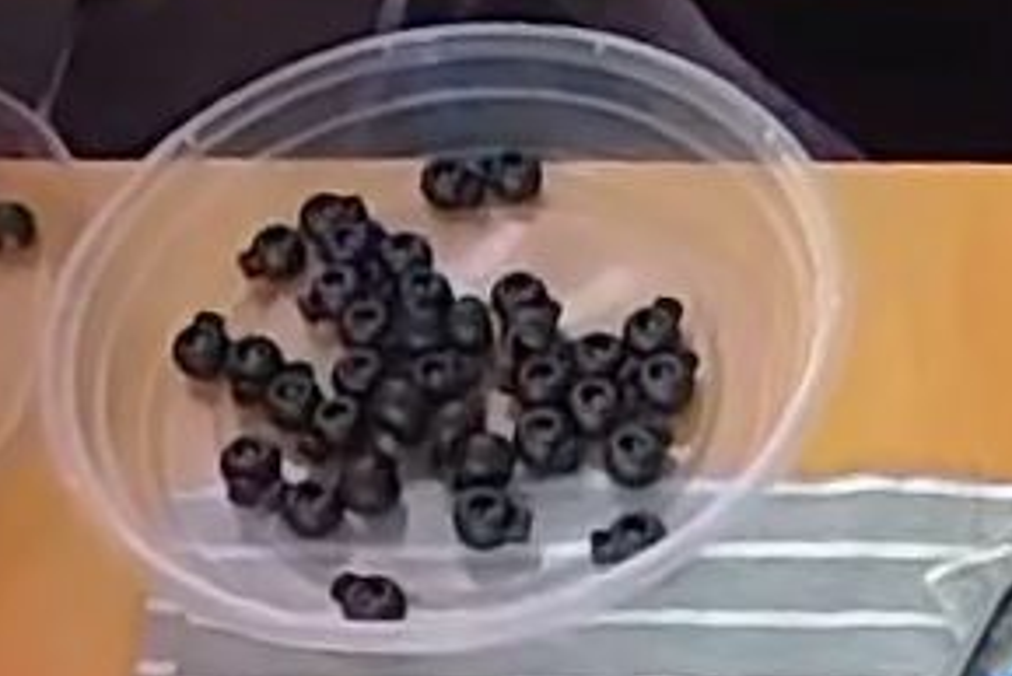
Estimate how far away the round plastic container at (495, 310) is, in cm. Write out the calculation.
Edges: (43, 336), (842, 336)
Real size ≈ 21.5 cm
Size in pixels = 842 - 43 = 799 px
Focal length ≈ 2000 px
Depth = focal length * real size / size in pixels = 2000 * 21.5 / 799 = 53.8 cm
